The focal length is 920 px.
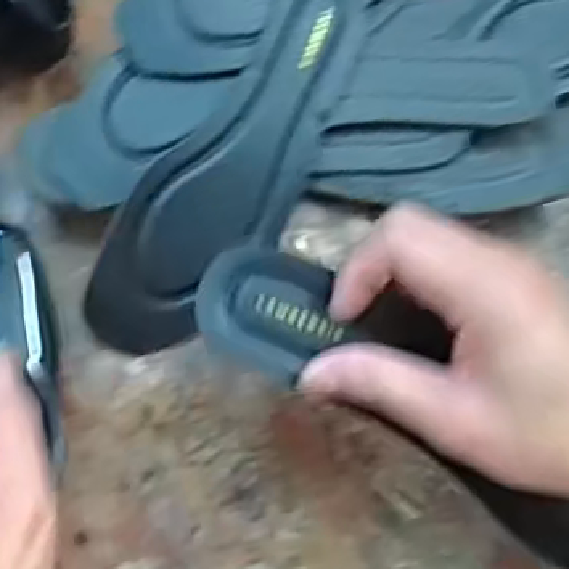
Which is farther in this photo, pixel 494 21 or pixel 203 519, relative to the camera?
pixel 494 21

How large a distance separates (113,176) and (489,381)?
208 millimetres

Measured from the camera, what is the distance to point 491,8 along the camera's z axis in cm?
55.5

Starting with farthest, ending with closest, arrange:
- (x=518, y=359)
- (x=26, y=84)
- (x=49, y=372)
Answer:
(x=26, y=84) → (x=49, y=372) → (x=518, y=359)

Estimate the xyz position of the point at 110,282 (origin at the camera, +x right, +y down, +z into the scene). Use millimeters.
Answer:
(-89, -1, 465)

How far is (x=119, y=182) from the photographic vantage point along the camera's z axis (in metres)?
0.461

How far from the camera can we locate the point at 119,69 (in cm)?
47.5

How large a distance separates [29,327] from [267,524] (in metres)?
0.153

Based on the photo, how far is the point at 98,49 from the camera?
521mm

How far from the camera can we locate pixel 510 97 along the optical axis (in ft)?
1.684

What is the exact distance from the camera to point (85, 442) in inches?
18.85

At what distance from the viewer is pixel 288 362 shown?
399 millimetres

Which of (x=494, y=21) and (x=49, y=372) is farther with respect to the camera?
(x=494, y=21)

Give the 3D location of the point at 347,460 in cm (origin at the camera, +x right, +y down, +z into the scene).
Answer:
(2.9, 8.5, 48.3)

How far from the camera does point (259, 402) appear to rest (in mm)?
484

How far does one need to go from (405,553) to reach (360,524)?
23mm

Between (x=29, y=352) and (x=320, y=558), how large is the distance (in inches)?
6.81

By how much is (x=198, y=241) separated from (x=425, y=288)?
5.66 inches

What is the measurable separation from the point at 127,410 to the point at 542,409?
0.687ft

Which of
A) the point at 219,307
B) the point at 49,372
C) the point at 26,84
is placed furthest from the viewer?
the point at 26,84

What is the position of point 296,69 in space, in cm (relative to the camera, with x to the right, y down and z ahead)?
(0.6, -11.7, 49.4)

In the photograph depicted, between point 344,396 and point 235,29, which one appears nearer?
point 344,396

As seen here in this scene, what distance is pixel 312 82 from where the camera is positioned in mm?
497
